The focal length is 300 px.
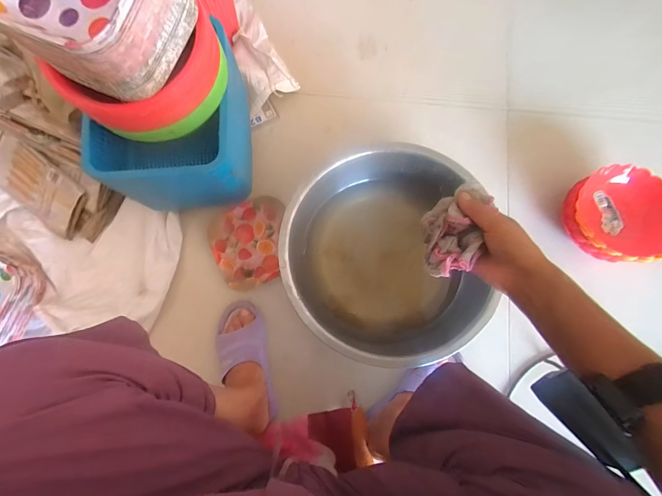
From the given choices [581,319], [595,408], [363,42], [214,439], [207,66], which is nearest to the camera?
[595,408]

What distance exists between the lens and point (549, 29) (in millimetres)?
741

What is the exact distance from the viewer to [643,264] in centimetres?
53.7

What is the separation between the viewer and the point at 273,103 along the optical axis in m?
0.727

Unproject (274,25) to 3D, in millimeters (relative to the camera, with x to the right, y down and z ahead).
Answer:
(-145, -572, 767)

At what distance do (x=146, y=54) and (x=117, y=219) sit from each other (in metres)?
0.422

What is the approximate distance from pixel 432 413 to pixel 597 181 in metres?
0.614

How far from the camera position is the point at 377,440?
523 mm

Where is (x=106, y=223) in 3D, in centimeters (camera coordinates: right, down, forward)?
(-49.9, -5.4, 66.4)

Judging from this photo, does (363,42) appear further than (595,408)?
Yes

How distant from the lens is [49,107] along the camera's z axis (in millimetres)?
572

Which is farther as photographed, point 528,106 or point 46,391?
point 528,106

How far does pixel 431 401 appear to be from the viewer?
15.24 inches

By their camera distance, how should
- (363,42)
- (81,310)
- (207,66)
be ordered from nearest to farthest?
(207,66) < (81,310) < (363,42)

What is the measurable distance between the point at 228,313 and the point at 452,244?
0.456 m

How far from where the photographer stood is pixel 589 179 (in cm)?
65.6

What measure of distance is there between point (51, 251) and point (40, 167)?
6.87 inches

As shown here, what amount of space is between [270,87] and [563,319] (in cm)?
68.1

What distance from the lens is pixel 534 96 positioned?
0.789 m

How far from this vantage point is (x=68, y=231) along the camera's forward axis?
24.95 inches

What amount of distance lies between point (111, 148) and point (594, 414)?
27.25 inches

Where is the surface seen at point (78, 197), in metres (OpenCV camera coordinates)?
(-0.516, -0.103, 0.609)
